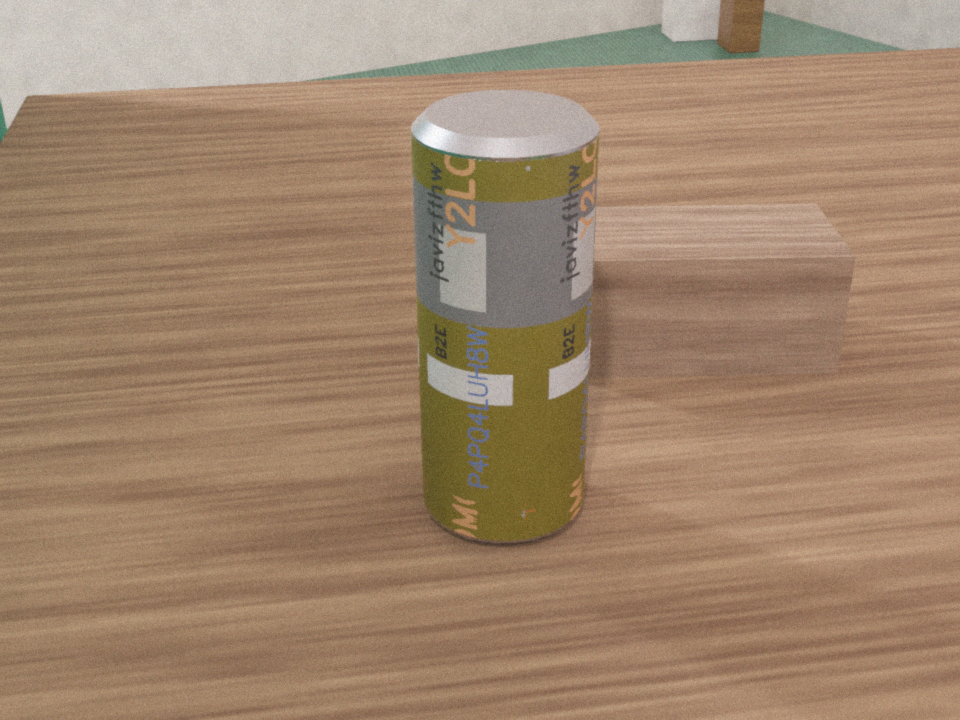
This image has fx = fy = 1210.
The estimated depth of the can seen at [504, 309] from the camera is 33.9 cm.
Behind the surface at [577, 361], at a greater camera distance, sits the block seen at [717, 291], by 10.1 cm.
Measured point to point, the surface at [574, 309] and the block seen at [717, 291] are 12.9 cm apart.
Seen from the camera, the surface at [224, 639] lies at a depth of 34.6 cm.
